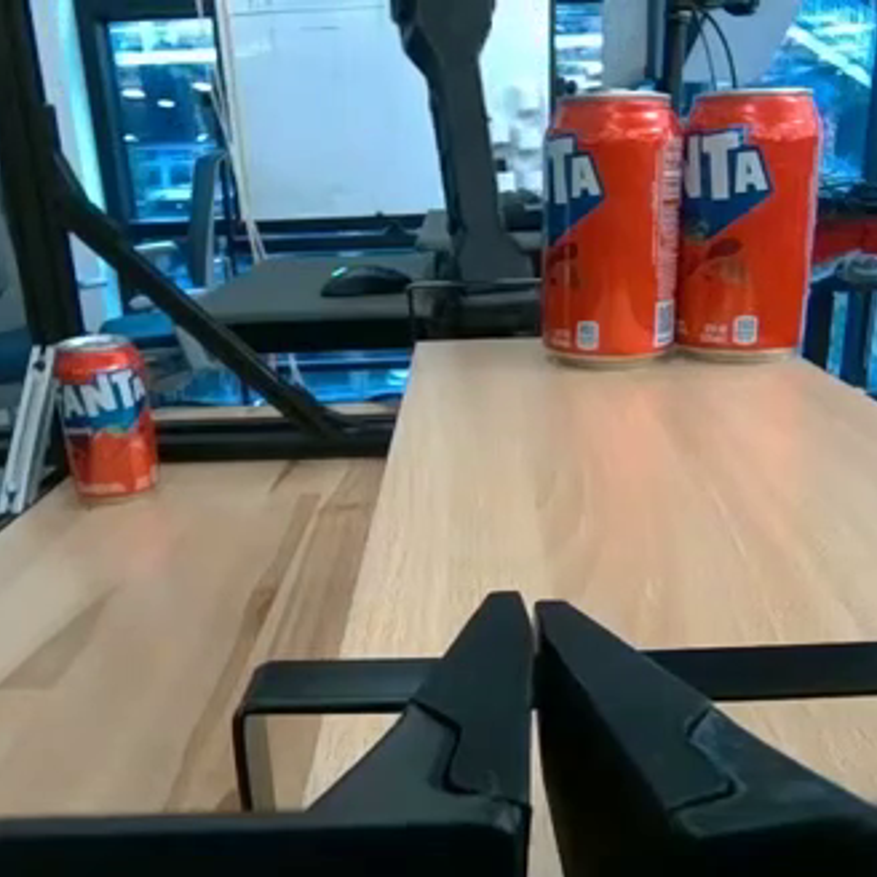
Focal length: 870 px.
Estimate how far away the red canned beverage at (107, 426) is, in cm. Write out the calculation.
Actual size ≈ 12.9 cm
Opposite edges: (92, 334), (119, 495)
Size in pixels = sqrt((119 - 92)^2 + (495 - 334)^2) = 163 px
Depth = focal length * actual size / size in pixels = 870 * 12.9 / 163 = 68.9 cm
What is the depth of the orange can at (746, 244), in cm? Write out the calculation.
Actual size ≈ 11.9 cm
Opposite edges: (741, 357), (755, 92)
Size in pixels = sqrt((755 - 741)^2 + (357 - 92)^2) = 265 px
Depth = focal length * actual size / size in pixels = 870 * 11.9 / 265 = 39.1 cm
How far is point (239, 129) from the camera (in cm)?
315.9
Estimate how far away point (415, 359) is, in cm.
45.0
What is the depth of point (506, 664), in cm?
8.3
